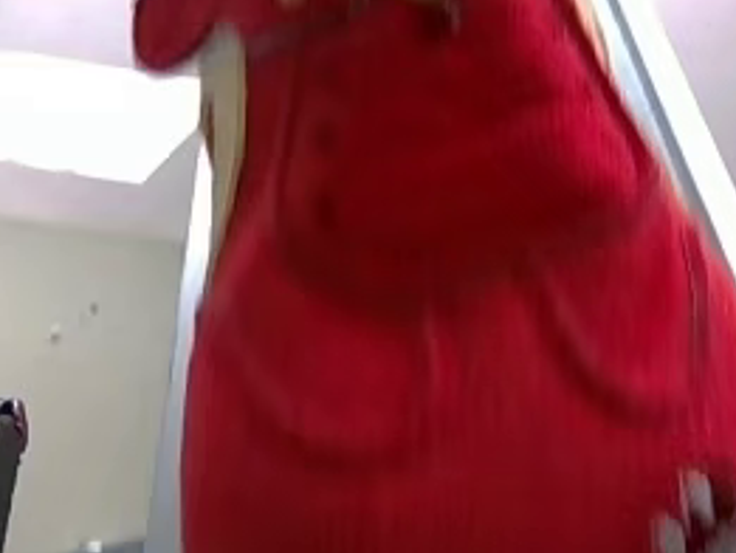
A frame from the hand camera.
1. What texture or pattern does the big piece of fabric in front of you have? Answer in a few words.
Fine vertical ribbing
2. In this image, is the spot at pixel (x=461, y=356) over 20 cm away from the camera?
No
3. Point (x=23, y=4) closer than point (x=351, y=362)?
No
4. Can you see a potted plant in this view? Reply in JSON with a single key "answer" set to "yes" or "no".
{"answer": "no"}
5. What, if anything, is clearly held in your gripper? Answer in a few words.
Nothing that can be seen
